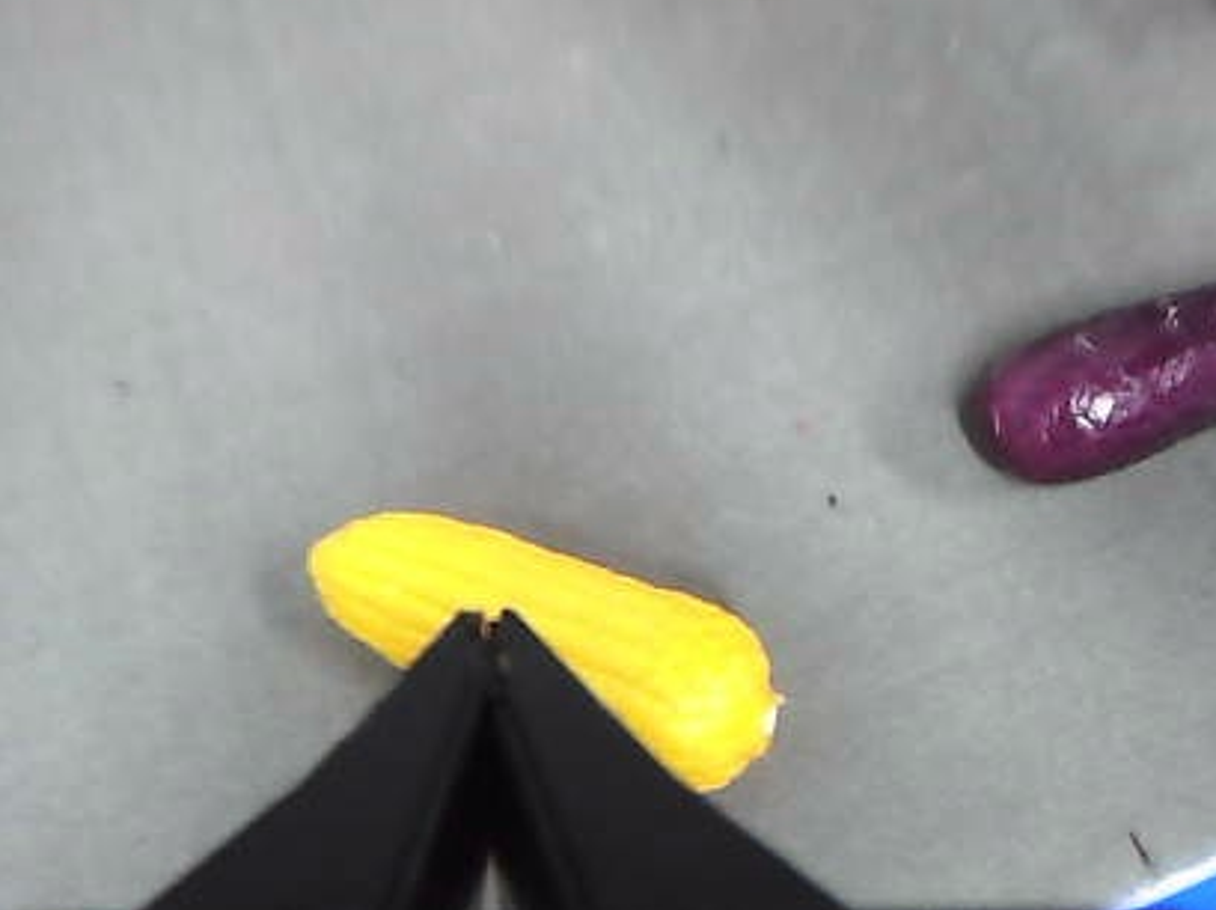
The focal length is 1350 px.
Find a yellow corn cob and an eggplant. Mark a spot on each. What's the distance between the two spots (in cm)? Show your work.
Yellow corn cob: at (673, 661), depth ≈ 34.0 cm
Eggplant: at (1113, 388), depth ≈ 35.9 cm
Gap across the image ≈ 13.7 cm
Depth gap = 35.9 - 34.0 = 1.9 cm
Straight-line distance = sqrt(gap across the image^2 + depth gap^2) = sqrt(13.7^2 + 1.9^2) = 13.8 cm
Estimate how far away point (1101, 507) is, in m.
0.381
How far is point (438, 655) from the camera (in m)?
0.118
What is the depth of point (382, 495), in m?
0.418
